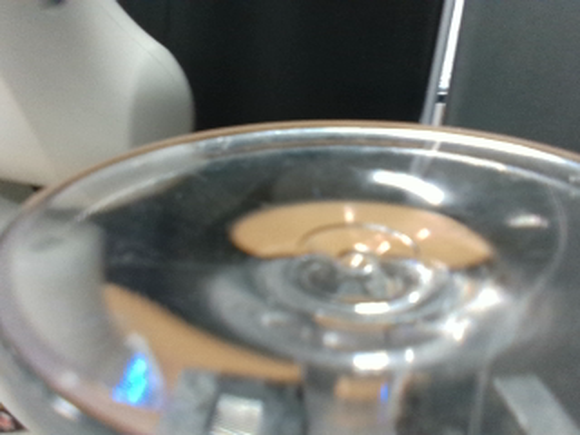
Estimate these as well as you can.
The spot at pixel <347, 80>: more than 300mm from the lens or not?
Yes.
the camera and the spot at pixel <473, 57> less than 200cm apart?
Yes.
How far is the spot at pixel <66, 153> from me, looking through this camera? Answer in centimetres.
Around 33.8cm.
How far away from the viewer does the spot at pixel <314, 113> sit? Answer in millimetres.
Around 746mm.
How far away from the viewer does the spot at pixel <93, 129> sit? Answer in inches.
Around 13.3in.
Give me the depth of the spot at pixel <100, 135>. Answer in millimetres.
Around 340mm.
